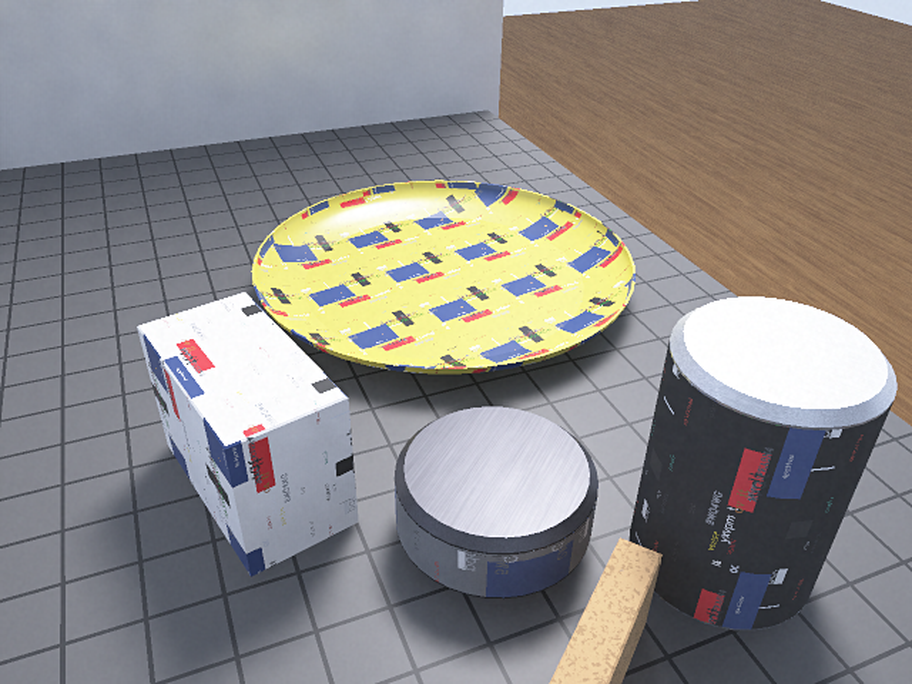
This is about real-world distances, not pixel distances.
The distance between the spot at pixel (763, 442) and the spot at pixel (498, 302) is 26 cm.
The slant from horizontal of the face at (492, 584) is 90°.
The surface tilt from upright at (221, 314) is 90°.
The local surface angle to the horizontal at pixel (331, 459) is 90°.
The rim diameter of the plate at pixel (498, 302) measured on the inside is 24 cm.
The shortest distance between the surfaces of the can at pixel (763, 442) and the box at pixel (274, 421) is 12 cm.
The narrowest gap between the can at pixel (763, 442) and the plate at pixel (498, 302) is 10 cm.
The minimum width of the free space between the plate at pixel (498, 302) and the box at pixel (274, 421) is 4 cm.
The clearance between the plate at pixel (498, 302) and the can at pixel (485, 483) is 5 cm.
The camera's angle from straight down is 55°.
